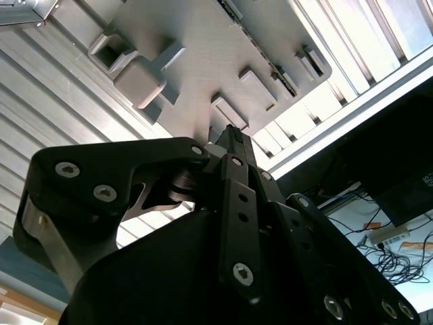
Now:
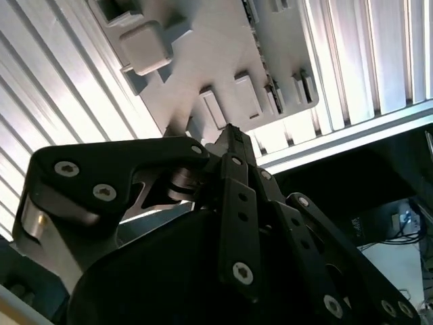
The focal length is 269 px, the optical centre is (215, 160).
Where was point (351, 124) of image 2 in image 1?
[377, 82]
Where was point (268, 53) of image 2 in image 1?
[263, 42]
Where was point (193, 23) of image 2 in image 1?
[184, 40]
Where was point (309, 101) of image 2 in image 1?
[321, 74]
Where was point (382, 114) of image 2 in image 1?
[409, 59]
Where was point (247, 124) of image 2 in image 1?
[265, 117]
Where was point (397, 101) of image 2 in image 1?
[422, 40]
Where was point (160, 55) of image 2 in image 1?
[153, 85]
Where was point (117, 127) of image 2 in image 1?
hidden
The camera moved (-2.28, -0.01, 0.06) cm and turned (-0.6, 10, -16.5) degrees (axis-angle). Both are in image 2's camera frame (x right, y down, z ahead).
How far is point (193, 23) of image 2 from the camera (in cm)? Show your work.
Same point in image 1: (184, 40)
Lens distortion: small
With the camera's turn undone = (184, 40) rotated by (0.6, -10, 16.5) degrees = (173, 23)
Disparity in x = 173 - 193 = -20 px
Pixels from centre = 173 - 215 = -42 px
Depth = (focal length * move right - pixels from centre * move ahead) / disparity = (269 * (-2.28) - (-42) * 0.06) / (-20) = (-613.32 - (-2.52)) / (-20) = -610.8 / (-20) = 30.5 cm
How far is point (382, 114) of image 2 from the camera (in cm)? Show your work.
Same point in image 1: (409, 59)
Lens distortion: small
With the camera's turn undone = (409, 59) rotated by (0.6, -10, 16.5) degrees = (364, 114)
Disparity in x = 364 - 382 = -18 px
Pixels from centre = 364 - 215 = 149 px
Depth = (focal length * move right - pixels from centre * move ahead) / disparity = (269 * (-2.28) - 149 * 0.06) / (-18) = (-613.32 - 8.94) / (-18) = -622.26 / (-18) = 34.6 cm
